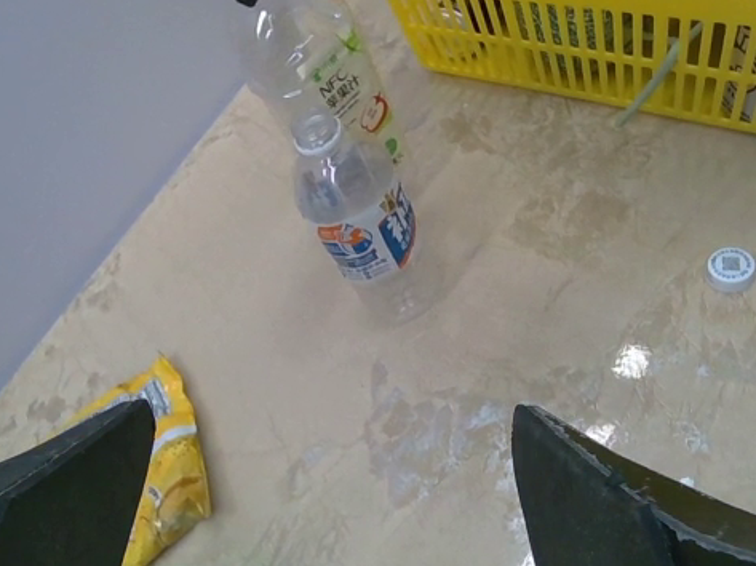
> Suppose a caption reads 'the small labelled bottle near (301, 39) appears on the right side of the white cap near (731, 266)'. Is the caption in error?
Yes.
> In the picture, is moving to the yellow packet near (178, 498) from the centre a move away from or towards the right edge?
Away from.
> Suppose the camera faces due south. Is the yellow packet near (178, 498) on the west or east side of the small labelled bottle near (301, 39)?
East.
> Which side of the white cap near (731, 266) is its near side to the gripper, right or left, as the camera sees it?
Left.
